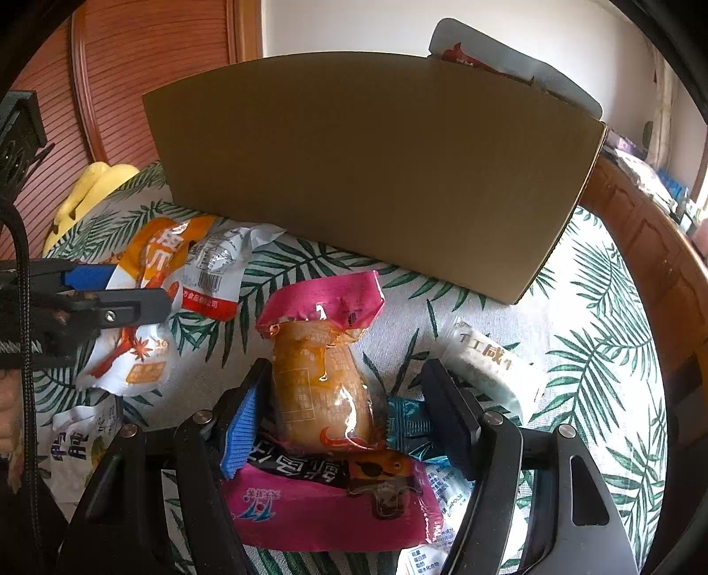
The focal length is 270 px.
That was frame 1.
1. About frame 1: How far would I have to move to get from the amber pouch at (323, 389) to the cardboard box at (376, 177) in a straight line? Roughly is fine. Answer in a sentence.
The distance of the amber pouch at (323, 389) from the cardboard box at (376, 177) is about 10 centimeters.
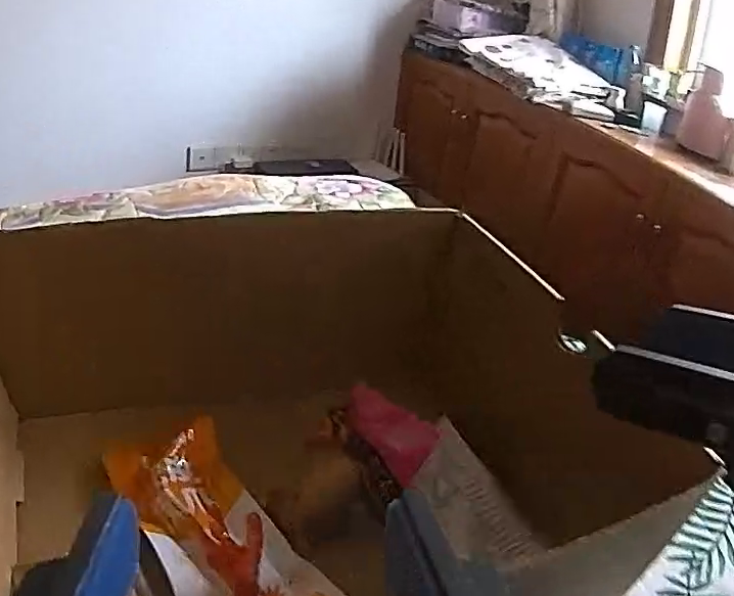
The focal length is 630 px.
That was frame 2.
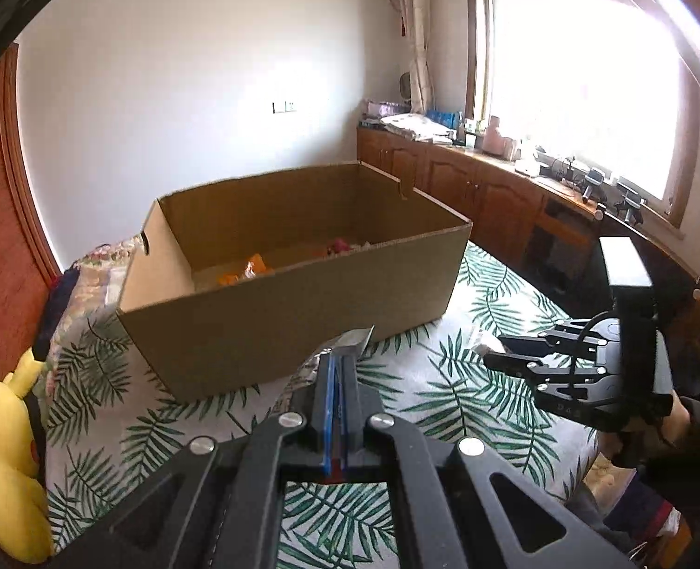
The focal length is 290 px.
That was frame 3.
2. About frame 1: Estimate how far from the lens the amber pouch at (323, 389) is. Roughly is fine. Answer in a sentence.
Measured from the camera, the amber pouch at (323, 389) is 8 centimeters away.
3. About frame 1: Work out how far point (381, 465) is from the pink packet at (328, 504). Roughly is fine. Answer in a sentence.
Between point (381, 465) and the pink packet at (328, 504), the distance is 2 centimeters.
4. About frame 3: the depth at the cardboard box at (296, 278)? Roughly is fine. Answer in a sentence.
Along the camera's viewing axis, the cardboard box at (296, 278) is 19 centimeters out.
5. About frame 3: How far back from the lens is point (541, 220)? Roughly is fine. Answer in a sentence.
Point (541, 220) appears at a camera distance of 105 centimeters.
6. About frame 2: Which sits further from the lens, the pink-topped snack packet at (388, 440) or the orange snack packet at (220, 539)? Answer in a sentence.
Of the orange snack packet at (220, 539) and the pink-topped snack packet at (388, 440), the more remote from the camera is the pink-topped snack packet.
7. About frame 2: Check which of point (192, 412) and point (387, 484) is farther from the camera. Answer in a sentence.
Between point (192, 412) and point (387, 484), the more distant from the lens is point (192, 412).
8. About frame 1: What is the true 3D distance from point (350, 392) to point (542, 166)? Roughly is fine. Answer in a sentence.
The distance from point (350, 392) to point (542, 166) is 12 centimeters.
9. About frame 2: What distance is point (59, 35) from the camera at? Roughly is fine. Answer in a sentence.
The depth at point (59, 35) is 156 centimeters.
